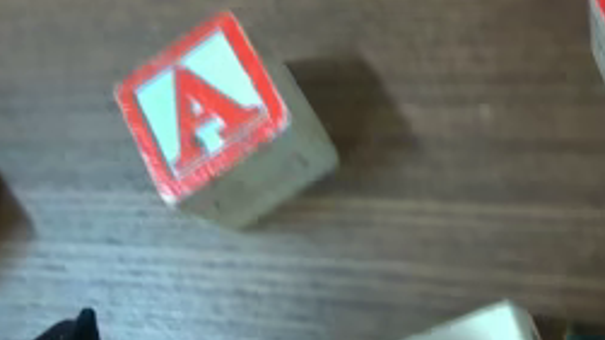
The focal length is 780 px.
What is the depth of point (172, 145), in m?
0.15
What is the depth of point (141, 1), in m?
0.20
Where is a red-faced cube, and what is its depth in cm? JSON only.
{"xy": [235, 148], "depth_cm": 14.6}
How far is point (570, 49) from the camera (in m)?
0.16
